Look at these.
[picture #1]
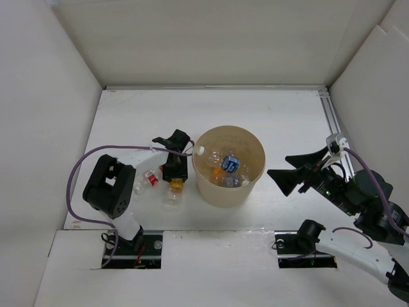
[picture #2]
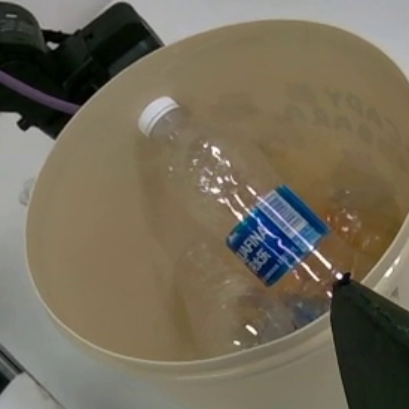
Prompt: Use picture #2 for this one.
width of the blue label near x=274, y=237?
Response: Around 5.2 centimeters

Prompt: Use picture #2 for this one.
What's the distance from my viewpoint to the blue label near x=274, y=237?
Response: Around 36.0 centimeters

